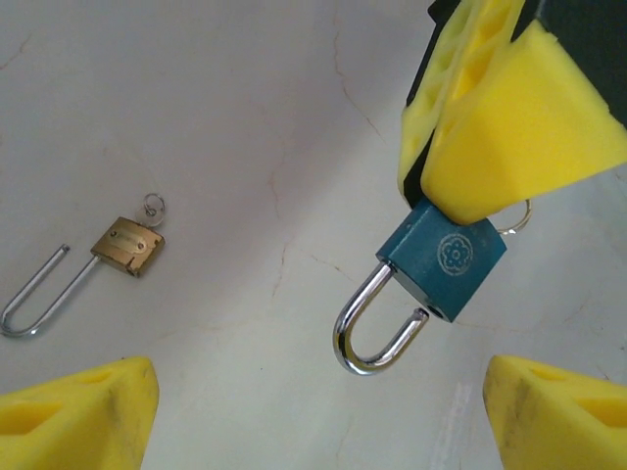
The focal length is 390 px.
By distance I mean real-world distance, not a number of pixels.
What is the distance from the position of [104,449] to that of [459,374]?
7.82 inches

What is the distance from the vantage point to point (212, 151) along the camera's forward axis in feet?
0.885

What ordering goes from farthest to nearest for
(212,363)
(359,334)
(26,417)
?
1. (359,334)
2. (212,363)
3. (26,417)

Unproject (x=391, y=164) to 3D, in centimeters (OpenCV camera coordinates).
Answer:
(5.9, -5.4, 29.6)

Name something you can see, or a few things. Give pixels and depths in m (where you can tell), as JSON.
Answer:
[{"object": "small ring", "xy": [518, 220]}, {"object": "held padlock", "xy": [446, 258], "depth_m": 0.089}]

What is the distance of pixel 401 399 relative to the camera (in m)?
0.209

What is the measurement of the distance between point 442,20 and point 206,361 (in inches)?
7.37

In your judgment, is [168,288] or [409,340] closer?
[409,340]

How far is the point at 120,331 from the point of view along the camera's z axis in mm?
200

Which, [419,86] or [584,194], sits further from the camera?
[584,194]

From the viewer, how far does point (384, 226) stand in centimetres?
26.5

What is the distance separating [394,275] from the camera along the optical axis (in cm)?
9.4

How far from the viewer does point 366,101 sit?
0.328m

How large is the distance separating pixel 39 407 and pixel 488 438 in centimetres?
21.4

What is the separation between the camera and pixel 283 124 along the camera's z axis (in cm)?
29.5

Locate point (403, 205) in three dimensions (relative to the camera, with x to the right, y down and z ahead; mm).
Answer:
(64, -21, 278)

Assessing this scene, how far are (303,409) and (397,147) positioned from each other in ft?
0.676

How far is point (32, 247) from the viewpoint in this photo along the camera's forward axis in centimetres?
21.3
